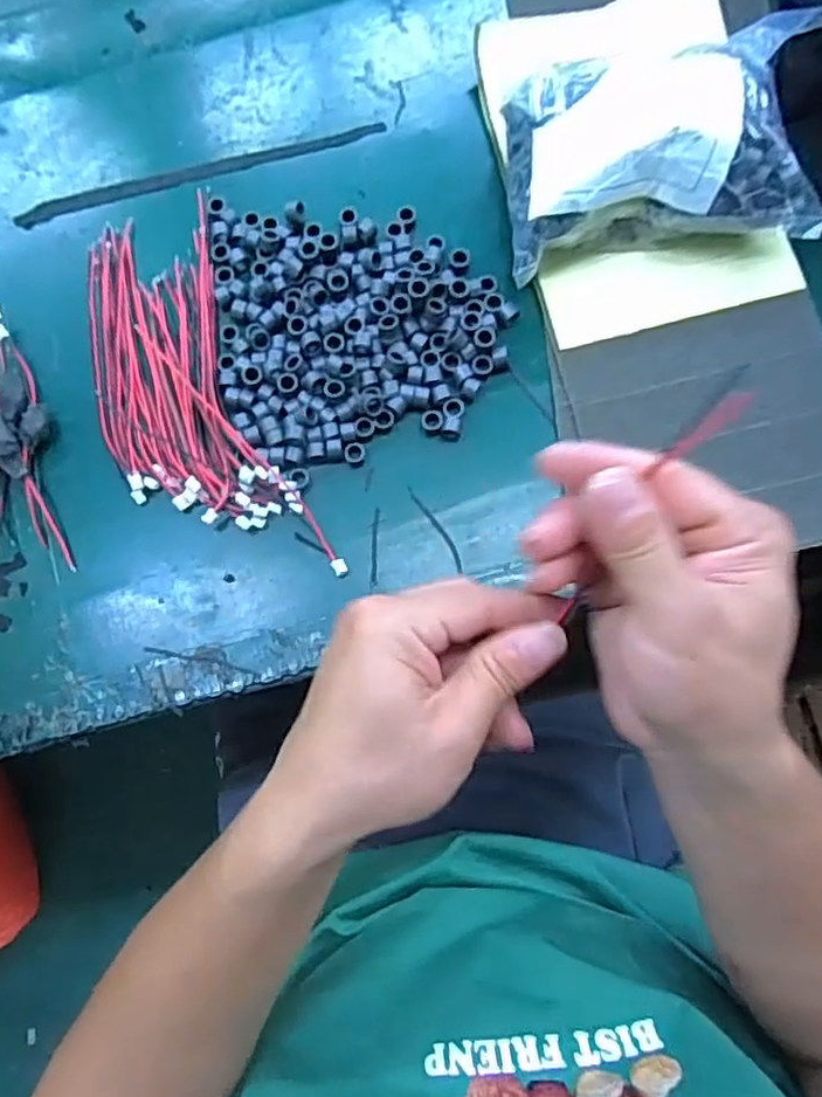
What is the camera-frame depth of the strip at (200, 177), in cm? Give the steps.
Edges: (13, 221), (387, 125)
True size parallel to the image plane ≈ 20.9 cm
Apparent size = √((387 - 13)² + (221 - 125)²) = 386 px
Focal length ≈ 720 px
Depth = focal length × true size / apparent size = 720 × 20.9 / 386 = 39.0 cm
